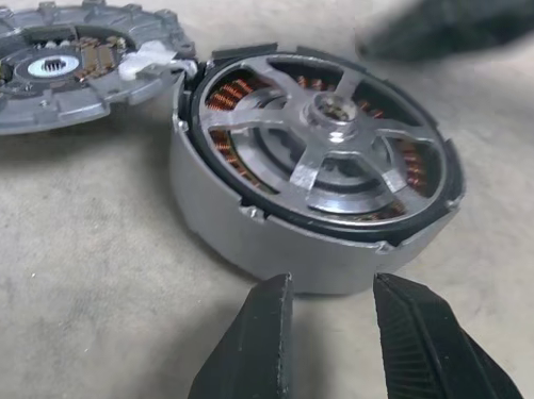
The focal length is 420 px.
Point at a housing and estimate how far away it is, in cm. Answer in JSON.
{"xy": [264, 233], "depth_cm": 10.0}
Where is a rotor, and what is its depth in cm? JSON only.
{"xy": [330, 137], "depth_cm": 11.7}
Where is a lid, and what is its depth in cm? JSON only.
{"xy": [58, 67], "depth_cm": 12.7}
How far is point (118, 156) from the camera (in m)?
0.130
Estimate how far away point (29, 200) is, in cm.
11.2
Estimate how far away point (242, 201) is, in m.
0.100
